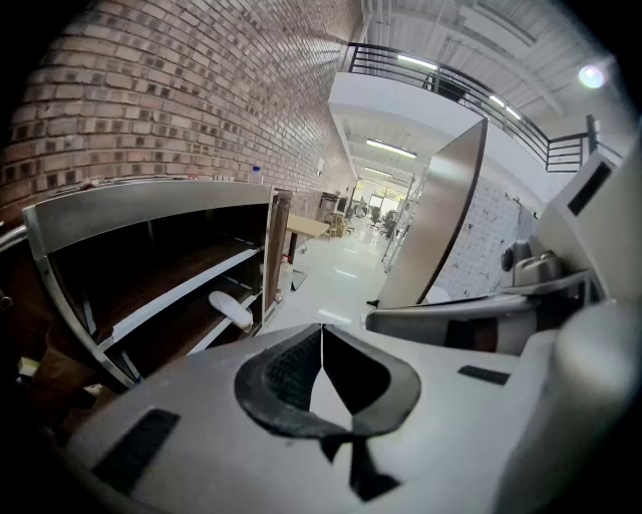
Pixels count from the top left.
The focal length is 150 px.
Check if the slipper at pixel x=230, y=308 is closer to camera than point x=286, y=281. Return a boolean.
true
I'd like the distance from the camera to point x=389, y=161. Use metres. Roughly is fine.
3.76 m
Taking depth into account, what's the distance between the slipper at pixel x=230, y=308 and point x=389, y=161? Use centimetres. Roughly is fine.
489 cm
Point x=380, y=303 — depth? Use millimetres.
1643 mm
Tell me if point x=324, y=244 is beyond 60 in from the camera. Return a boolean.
true
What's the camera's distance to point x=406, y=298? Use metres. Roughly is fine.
1.05 m
